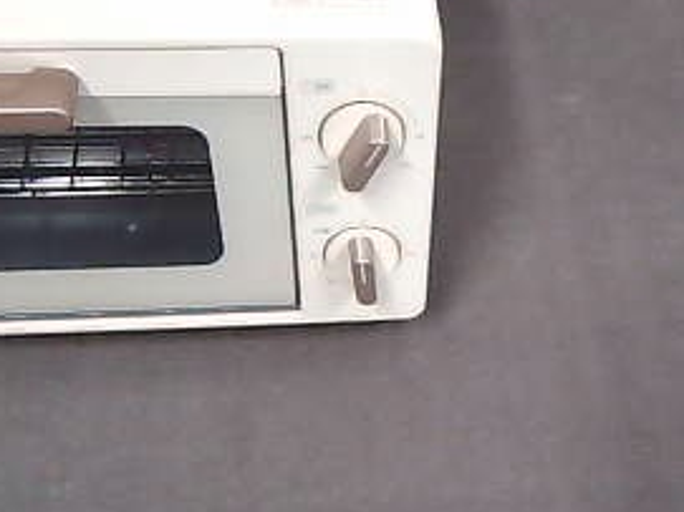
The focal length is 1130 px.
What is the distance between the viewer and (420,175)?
514 millimetres

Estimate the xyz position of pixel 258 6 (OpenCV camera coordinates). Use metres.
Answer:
(-0.032, -0.098, 0.468)

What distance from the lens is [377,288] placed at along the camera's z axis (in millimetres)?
568

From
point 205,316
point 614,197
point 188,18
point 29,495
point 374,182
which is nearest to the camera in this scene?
point 188,18

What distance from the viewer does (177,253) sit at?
55.4 centimetres

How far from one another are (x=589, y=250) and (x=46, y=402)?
1.024ft

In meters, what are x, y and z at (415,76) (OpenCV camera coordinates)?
(0.030, -0.072, 0.471)

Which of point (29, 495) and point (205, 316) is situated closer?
point (29, 495)

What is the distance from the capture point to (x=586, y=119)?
2.415 feet

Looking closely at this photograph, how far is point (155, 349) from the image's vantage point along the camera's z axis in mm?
609

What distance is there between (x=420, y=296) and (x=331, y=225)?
72 millimetres

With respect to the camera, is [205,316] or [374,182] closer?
[374,182]

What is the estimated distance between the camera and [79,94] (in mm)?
473

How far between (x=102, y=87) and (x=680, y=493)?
13.01 inches

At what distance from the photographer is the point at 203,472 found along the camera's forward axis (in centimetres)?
55.8

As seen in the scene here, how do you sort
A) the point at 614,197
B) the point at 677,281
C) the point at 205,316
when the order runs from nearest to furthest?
the point at 205,316, the point at 677,281, the point at 614,197

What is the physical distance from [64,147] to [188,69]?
7.4 centimetres

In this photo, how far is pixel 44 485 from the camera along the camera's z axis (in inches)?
21.76

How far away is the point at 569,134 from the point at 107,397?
33.3 centimetres

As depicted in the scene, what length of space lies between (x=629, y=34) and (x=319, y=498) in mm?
425

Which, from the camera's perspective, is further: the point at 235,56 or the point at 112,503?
the point at 112,503

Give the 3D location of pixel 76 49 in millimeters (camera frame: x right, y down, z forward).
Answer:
(-100, -78, 457)

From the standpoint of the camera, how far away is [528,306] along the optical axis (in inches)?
24.87
